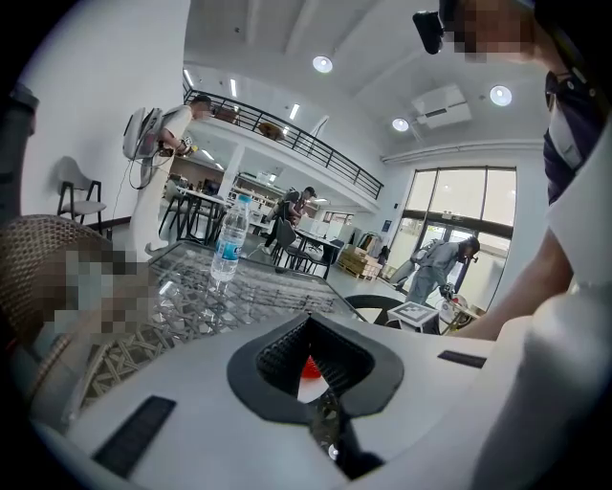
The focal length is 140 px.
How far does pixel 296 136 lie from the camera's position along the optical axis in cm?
359.0

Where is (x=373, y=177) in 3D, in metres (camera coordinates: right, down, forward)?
(2.258, -2.198, 4.286)

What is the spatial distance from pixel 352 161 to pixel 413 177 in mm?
2035

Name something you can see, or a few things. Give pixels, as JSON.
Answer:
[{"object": "strawberry", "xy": [309, 367]}, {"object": "plate", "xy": [308, 386]}]

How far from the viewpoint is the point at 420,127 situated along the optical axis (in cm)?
286.9

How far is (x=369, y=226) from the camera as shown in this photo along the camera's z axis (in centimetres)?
474.3

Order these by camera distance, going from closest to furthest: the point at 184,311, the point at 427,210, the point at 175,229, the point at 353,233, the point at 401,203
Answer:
the point at 184,311 < the point at 175,229 < the point at 427,210 < the point at 401,203 < the point at 353,233

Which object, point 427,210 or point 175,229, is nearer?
point 175,229

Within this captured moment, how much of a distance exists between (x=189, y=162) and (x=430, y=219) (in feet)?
29.731

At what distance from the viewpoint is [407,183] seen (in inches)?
147.33

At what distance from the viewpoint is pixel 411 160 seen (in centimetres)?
350.2

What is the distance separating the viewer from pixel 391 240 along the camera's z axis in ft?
13.129

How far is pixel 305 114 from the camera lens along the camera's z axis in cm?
395.2

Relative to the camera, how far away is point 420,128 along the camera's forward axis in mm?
2882

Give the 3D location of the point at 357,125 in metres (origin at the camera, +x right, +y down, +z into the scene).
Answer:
(1.673, -3.802, 3.745)

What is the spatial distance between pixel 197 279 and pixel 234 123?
4.172 meters

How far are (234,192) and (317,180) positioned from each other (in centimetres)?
221.0

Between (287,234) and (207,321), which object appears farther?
(287,234)
